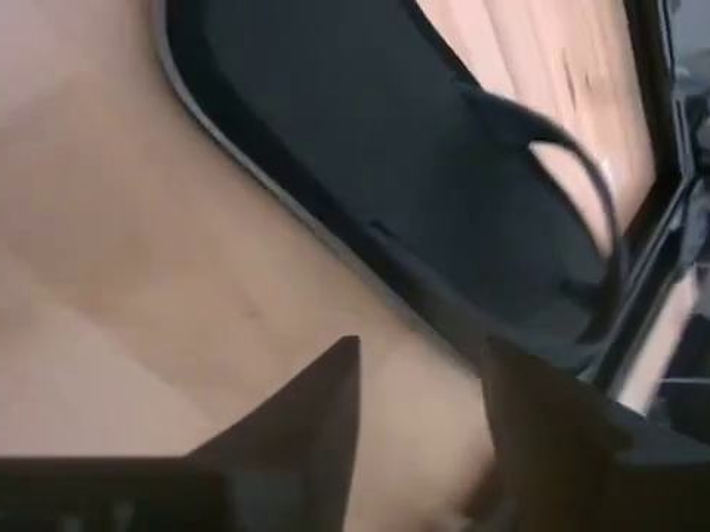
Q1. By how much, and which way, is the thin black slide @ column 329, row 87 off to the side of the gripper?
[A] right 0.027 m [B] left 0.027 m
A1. B

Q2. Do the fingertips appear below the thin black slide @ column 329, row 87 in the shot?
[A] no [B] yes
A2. B

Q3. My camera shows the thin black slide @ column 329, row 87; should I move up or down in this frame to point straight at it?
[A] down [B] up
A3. B

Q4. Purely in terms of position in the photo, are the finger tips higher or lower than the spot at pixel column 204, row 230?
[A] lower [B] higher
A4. A

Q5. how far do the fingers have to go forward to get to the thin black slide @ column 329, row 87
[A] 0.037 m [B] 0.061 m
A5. B

